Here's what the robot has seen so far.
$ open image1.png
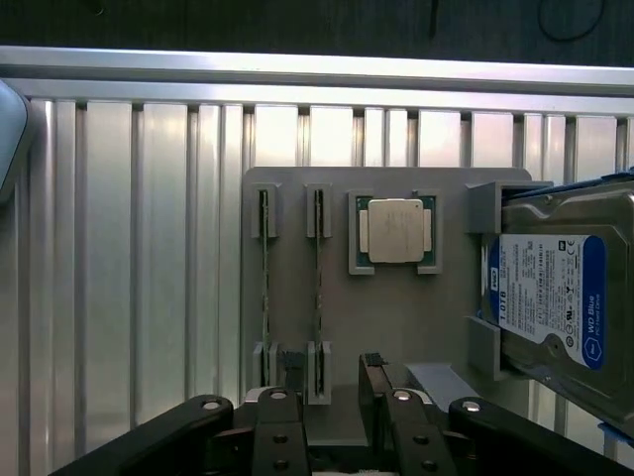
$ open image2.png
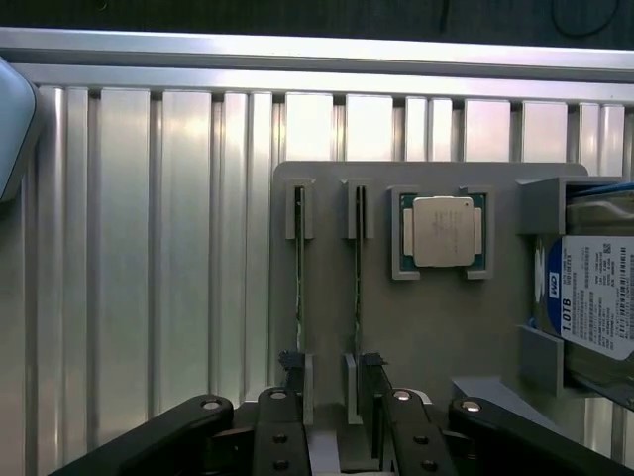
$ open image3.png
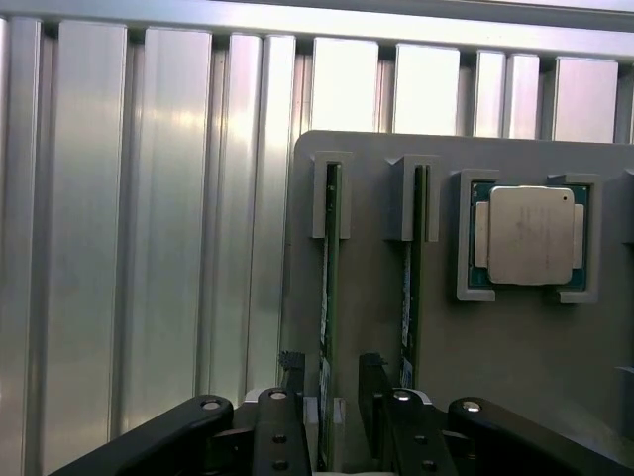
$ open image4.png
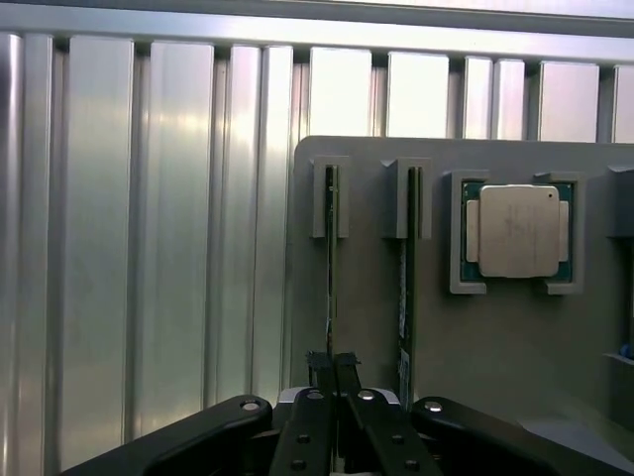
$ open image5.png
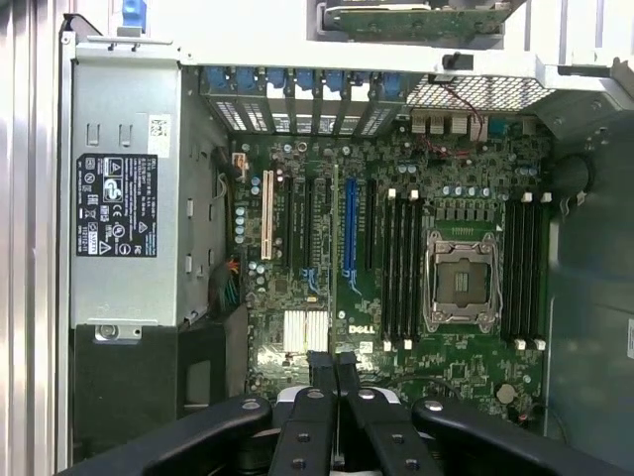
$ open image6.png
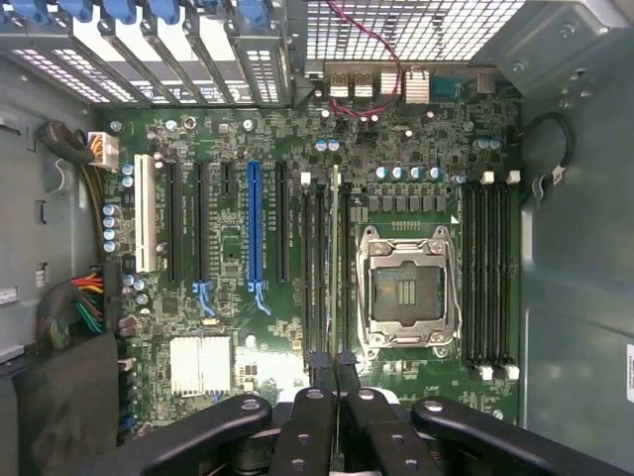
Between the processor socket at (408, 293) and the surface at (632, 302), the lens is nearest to the surface at (632, 302).
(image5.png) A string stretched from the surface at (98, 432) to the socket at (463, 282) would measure 0.335 meters.
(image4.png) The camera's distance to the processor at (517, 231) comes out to 0.179 meters.
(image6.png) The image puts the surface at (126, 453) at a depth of 0.078 meters.
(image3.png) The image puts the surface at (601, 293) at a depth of 0.185 meters.
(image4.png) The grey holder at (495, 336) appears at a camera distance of 0.194 meters.
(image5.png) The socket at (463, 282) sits 0.396 meters from the camera.
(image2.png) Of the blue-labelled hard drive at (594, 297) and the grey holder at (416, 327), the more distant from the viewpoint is the grey holder.
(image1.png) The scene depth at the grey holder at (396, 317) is 0.279 meters.
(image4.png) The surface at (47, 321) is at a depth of 0.194 meters.
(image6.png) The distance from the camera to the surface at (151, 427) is 0.300 meters.
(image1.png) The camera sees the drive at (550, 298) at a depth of 0.198 meters.
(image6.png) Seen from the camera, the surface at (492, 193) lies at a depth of 0.301 meters.
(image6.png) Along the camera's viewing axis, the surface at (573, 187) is 0.247 meters out.
